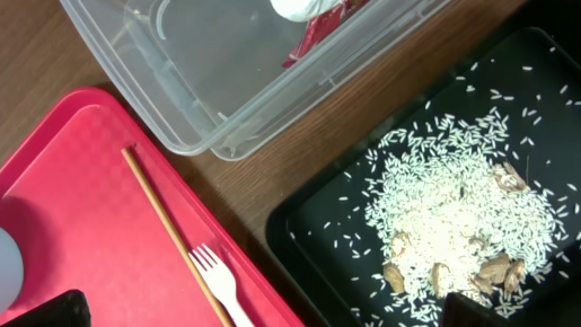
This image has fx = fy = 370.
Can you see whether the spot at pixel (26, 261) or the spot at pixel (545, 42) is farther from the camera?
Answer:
the spot at pixel (26, 261)
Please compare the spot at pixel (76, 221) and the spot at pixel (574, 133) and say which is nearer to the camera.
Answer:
the spot at pixel (574, 133)
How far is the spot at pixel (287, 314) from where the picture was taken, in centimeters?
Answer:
30.5 cm
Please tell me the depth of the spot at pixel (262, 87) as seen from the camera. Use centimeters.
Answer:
33.0 cm
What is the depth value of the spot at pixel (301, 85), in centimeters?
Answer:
27.6 cm
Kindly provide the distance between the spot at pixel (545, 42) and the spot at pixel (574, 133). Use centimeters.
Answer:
7.2 cm
